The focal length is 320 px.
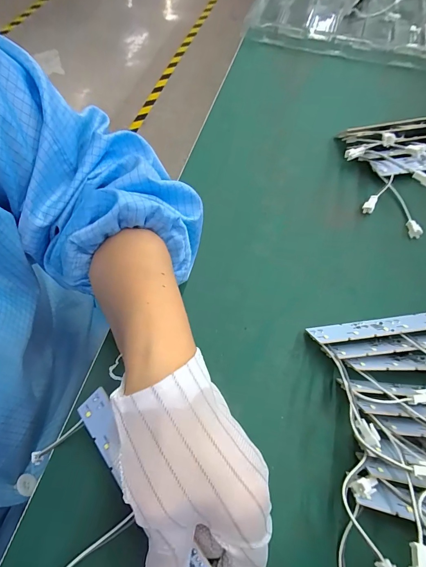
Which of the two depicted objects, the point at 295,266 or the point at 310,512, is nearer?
the point at 310,512

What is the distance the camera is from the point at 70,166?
0.754 feet

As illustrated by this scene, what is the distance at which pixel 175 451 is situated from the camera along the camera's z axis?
129mm

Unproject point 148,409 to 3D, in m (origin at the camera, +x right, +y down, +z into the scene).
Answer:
(-0.029, 0.057, 0.132)

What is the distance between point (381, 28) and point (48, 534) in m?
0.816

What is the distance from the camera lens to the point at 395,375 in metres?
0.236

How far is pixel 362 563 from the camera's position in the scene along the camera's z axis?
0.177 m

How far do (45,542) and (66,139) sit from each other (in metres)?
0.259

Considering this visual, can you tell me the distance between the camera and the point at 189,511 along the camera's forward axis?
12.8cm

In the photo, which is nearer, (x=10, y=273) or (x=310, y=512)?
(x=310, y=512)

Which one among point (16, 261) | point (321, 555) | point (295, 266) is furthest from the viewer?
point (295, 266)

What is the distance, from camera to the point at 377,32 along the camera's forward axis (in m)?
0.619

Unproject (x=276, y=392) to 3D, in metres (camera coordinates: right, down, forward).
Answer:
(0.047, 0.085, 0.236)

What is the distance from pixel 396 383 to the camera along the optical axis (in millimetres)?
233

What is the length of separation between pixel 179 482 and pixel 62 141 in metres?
0.218

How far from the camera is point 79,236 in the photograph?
0.203 m

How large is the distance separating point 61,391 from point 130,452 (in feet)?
0.810

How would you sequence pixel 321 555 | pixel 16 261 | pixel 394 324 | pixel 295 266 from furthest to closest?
pixel 295 266 → pixel 394 324 → pixel 16 261 → pixel 321 555

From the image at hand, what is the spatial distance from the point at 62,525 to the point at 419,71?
690 mm

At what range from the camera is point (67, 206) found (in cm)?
22.6

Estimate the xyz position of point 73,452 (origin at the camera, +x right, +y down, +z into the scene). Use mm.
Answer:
(-98, 120, 201)

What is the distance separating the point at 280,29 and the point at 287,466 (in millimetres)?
613

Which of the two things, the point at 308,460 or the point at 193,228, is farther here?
the point at 193,228
